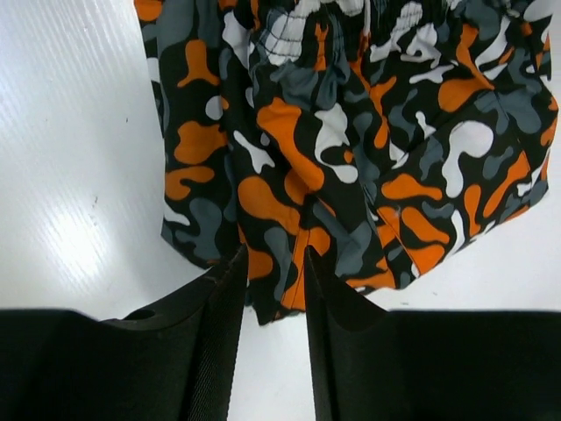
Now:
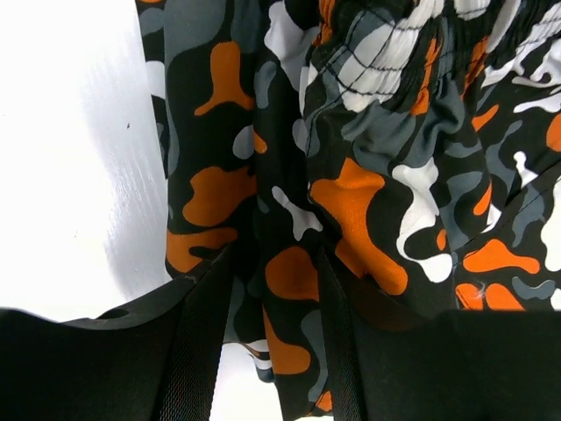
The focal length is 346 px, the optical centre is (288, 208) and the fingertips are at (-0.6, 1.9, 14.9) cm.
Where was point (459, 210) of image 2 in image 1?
[366, 146]
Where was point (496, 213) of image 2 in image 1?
[399, 152]
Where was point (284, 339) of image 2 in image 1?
[254, 248]
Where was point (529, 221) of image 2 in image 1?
[432, 162]
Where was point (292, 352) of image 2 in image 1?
[259, 257]
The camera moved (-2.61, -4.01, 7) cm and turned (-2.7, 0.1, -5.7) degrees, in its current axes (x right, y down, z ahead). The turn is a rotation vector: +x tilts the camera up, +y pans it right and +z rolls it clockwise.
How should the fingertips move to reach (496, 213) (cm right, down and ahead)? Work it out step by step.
Same point in image 1: (399, 152)
Lens distortion: small
Without the rotation = (399, 152) rotated by (2.7, -0.1, 5.7) degrees = (405, 147)
Parallax in x = 405 - 496 = -91 px
Pixels from centre = 405 - 288 = 117 px
Depth = (focal length * move right - pixels from centre * move ahead) / parallax = (346 * (-2.61) - 117 * 7) / (-91) = (-903.06 - 819) / (-91) = -1722.06 / (-91) = 18.9 cm
Right of the camera = (x - centre x) * depth / focal length = (496 - 288) * 18.9 / 346 = 11.4 cm
Down from the camera = (y - centre y) * depth / focal length = (213 - 208) * 18.9 / 346 = 0.3 cm
Offset = (right, down, depth) - fingertips = (11.4, 0.3, 18.9) - (-0.6, 1.9, 14.9) = (12.0, -1.6, 4.0) cm
Would closing now pinch that exact spot? no
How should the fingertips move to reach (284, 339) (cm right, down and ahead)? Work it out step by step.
Same point in image 1: (254, 248)
Lens distortion: small
Without the rotation = (254, 248) rotated by (2.7, -0.1, 5.7) degrees = (251, 228)
Parallax in y = 228 - 339 = -111 px
Pixels from centre = 228 - 208 = 20 px
Depth = (focal length * move down - pixels from centre * move ahead) / parallax = (346 * (-4.01) - 20 * 7) / (-111) = (-1387.46 - 140) / (-111) = -1527.46 / (-111) = 13.8 cm
Right of the camera = (x - centre x) * depth / focal length = (284 - 288) * 13.8 / 346 = -0.2 cm
Down from the camera = (y - centre y) * depth / focal length = (339 - 208) * 13.8 / 346 = 5.2 cm
Offset = (right, down, depth) - fingertips = (-0.2, 5.2, 13.8) - (-0.6, 1.9, 14.9) = (0.4, 3.3, -1.1) cm
Would closing now pinch that exact spot? maybe
